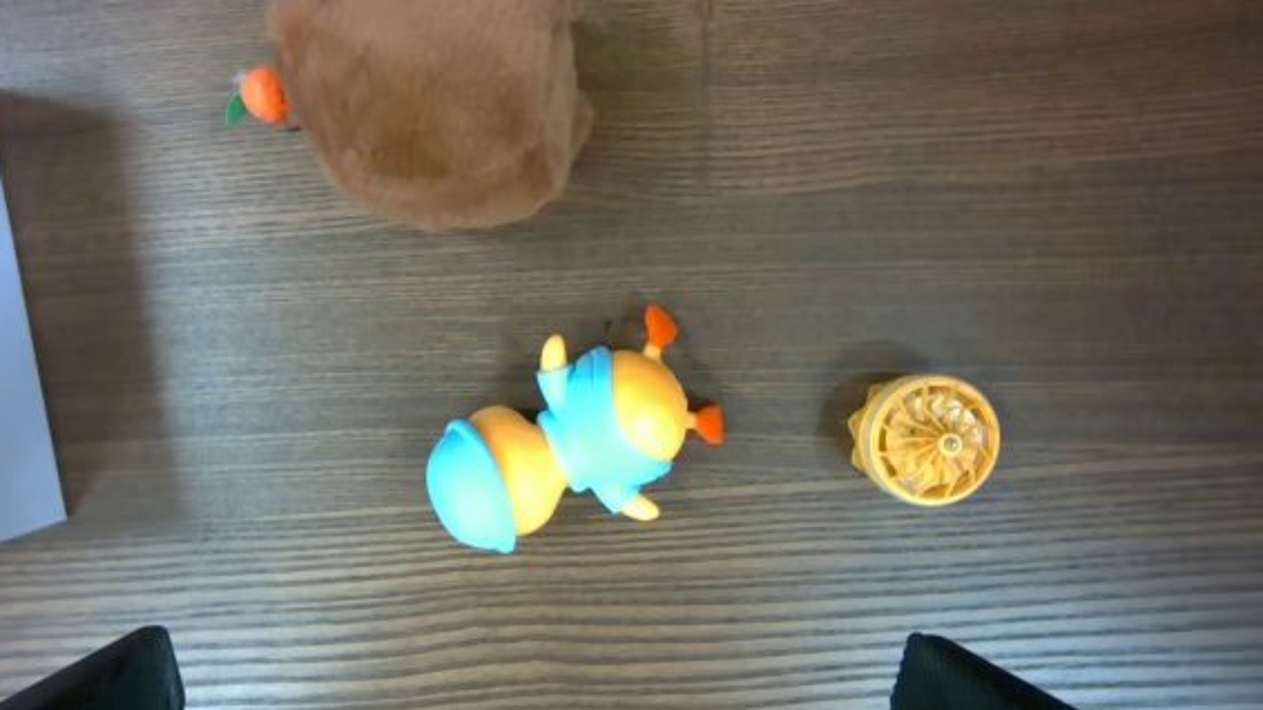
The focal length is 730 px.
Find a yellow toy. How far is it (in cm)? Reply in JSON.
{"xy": [922, 425], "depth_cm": 27.6}
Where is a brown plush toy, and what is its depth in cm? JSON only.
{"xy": [442, 112], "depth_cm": 21.5}
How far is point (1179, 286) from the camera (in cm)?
29.3
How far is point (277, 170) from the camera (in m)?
0.303
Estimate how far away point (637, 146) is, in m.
0.297
